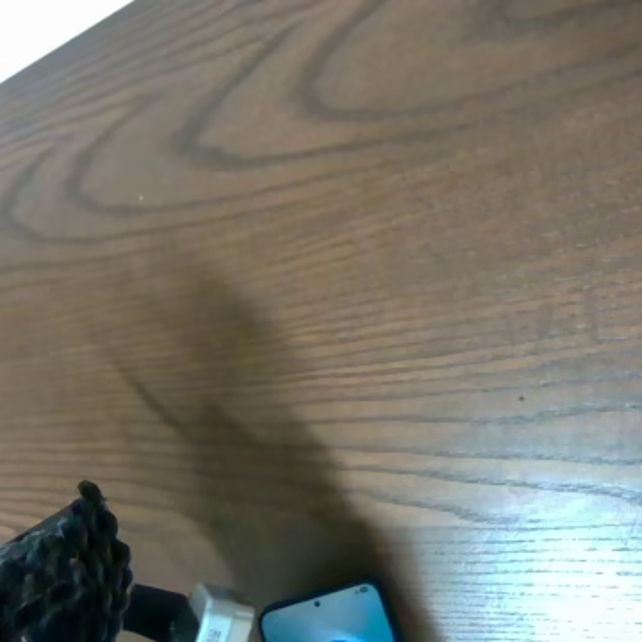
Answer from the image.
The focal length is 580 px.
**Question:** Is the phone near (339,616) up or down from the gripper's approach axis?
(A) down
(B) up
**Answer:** A

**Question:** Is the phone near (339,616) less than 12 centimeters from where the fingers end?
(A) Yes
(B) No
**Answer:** B

